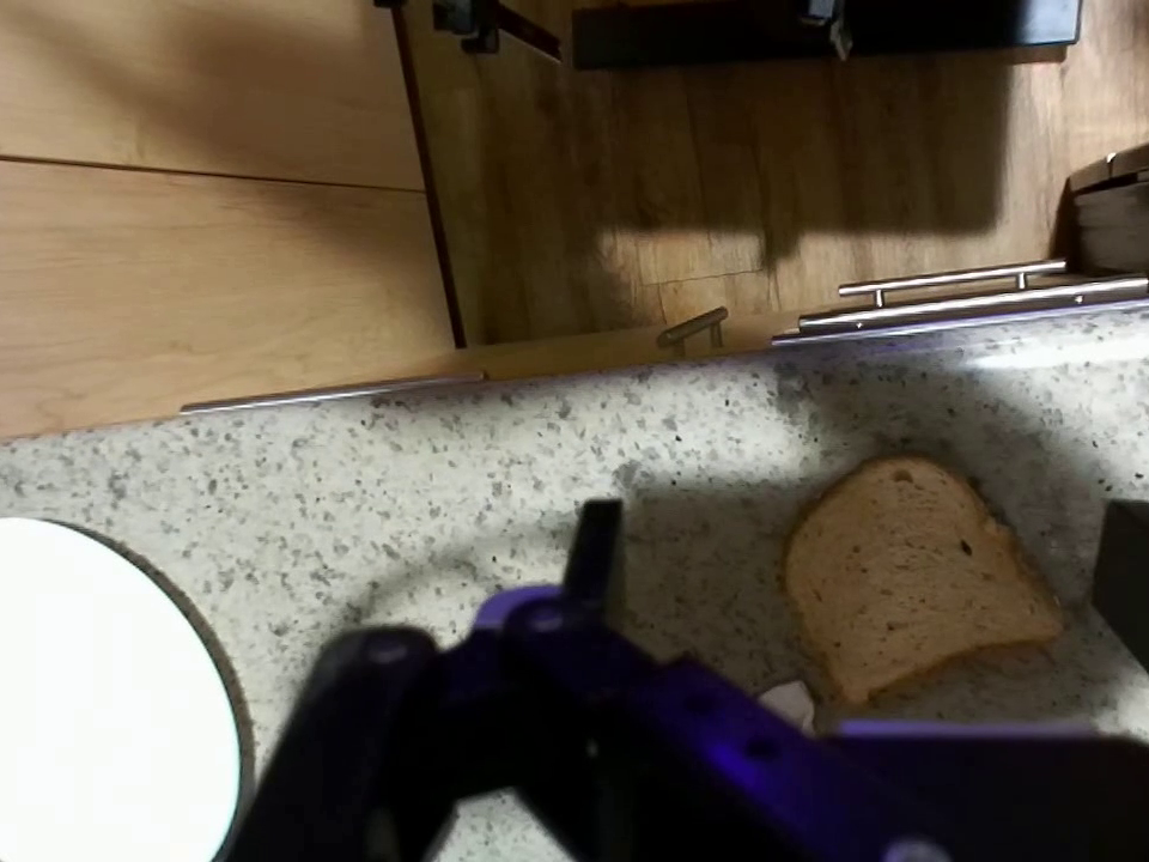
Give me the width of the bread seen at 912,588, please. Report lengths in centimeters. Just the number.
9.2
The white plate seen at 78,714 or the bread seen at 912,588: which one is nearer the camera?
bread
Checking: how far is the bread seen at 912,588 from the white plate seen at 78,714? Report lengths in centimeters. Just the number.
44.8
